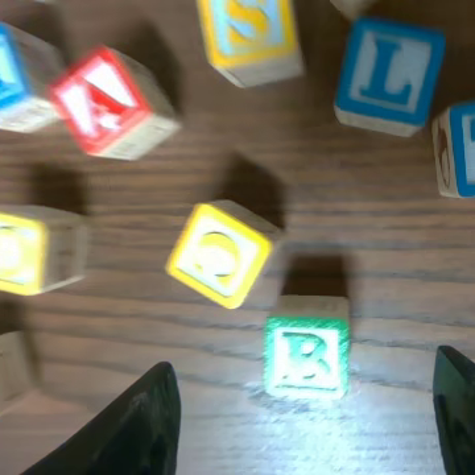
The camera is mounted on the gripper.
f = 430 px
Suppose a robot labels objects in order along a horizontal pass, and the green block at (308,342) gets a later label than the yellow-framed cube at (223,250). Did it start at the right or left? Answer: Left
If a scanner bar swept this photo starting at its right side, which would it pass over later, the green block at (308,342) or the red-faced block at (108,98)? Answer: The red-faced block
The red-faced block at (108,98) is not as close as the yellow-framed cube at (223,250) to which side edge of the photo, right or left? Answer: Right
